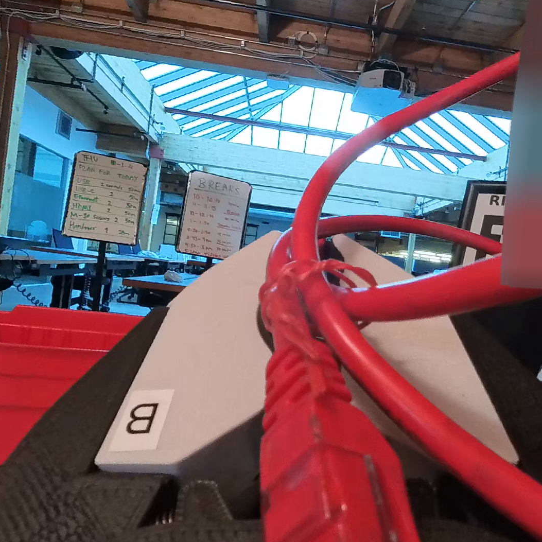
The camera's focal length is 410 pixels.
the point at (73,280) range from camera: 467 centimetres
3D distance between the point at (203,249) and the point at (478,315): 137 centimetres
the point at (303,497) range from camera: 5 centimetres
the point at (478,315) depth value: 35 centimetres
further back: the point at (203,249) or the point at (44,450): the point at (203,249)
